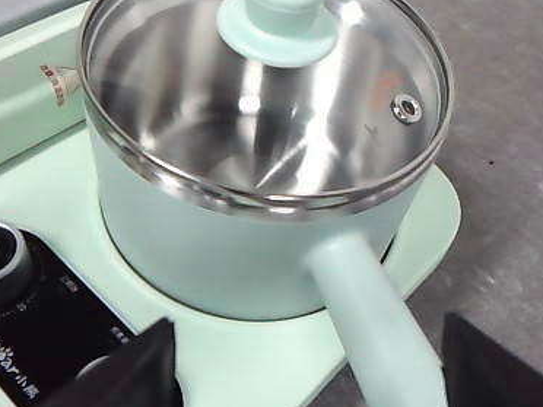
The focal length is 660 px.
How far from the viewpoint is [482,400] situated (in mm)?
97

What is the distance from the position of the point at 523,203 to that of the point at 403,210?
204mm

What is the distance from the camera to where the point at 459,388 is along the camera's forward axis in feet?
0.355

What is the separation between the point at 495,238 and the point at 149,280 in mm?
232

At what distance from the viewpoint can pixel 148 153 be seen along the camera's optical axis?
237mm

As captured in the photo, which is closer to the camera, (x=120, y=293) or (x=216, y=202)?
(x=216, y=202)

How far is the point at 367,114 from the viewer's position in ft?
0.843

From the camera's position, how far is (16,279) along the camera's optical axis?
11.23 inches

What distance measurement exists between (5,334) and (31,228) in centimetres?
5.4

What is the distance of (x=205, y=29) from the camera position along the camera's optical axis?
0.288 meters

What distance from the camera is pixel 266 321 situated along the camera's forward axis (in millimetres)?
304

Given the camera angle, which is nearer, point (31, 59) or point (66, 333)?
point (66, 333)

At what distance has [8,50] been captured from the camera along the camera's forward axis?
330 millimetres

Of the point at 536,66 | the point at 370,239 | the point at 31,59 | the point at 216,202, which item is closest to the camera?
the point at 216,202

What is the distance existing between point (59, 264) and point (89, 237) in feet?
0.065

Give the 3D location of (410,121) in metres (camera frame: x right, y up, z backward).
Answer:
(0.056, 0.033, -0.259)

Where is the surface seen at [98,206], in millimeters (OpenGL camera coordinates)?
(-85, -1, -330)

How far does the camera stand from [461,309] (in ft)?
1.267

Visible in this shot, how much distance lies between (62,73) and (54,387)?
0.153 metres

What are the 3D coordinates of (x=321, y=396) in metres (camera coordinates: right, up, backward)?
(0.026, -0.100, -0.345)

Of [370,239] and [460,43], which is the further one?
[460,43]

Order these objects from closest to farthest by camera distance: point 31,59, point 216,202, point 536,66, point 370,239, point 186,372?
point 216,202 < point 370,239 < point 186,372 < point 31,59 < point 536,66

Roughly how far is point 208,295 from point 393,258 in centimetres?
10.3
